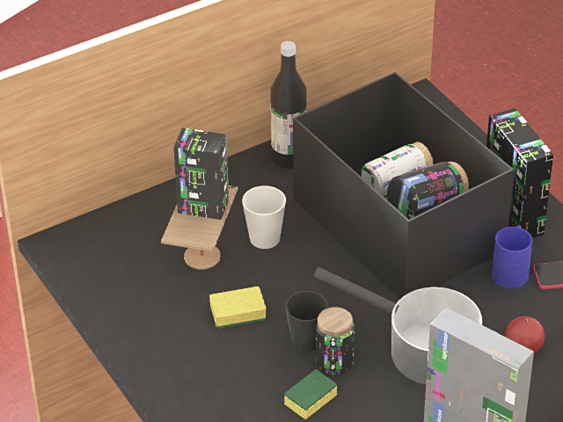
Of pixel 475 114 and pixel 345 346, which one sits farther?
pixel 475 114

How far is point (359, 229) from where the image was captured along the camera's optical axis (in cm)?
356.5

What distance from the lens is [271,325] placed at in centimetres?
348.9

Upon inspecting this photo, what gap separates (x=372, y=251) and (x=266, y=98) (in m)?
0.469

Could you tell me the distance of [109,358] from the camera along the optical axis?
11.251 ft

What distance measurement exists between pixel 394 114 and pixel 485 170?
0.298m

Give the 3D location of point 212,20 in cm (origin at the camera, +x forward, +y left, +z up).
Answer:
(360.6, 13.9, 38.4)

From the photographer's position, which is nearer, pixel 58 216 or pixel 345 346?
pixel 345 346

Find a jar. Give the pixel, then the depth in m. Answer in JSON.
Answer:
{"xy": [334, 341], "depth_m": 3.321}

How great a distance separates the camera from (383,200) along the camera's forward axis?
342.9cm

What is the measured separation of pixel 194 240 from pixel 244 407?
36.2 centimetres

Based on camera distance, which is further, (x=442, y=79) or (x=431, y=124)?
(x=442, y=79)

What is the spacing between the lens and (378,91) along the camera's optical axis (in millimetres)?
3720

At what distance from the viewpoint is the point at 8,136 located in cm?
349.9

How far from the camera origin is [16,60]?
5640mm

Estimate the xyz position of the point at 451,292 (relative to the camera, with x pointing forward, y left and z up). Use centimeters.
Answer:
(342.3, -32.6, -15.6)

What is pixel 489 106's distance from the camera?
544.4 centimetres

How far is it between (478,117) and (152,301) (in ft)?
6.892

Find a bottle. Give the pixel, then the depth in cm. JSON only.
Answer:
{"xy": [286, 106], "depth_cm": 371.9}
